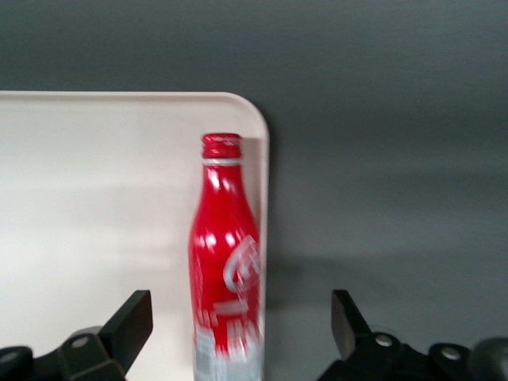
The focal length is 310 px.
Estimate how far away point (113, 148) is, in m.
0.259
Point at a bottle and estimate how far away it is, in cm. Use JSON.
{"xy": [226, 246], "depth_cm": 21.1}
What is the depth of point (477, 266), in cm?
25.7
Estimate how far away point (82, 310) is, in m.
0.276
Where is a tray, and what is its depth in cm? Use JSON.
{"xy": [96, 198], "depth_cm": 26.4}
